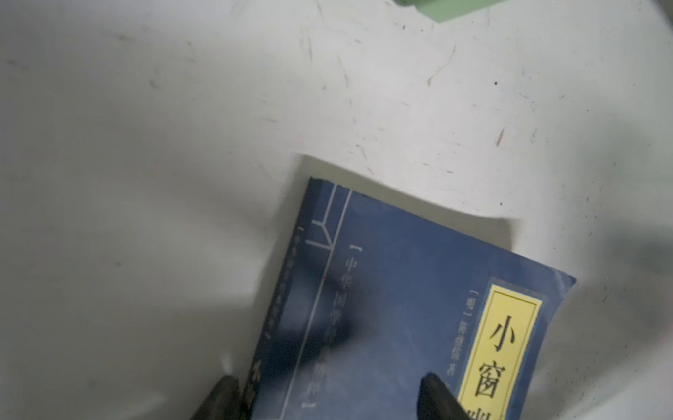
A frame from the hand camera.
Question: How far away from the viewer does the thin navy-blue yellow-labelled paperback at (394, 301) sit? A rough figure will do. Write numbers in words.
Answer: Eleven centimetres

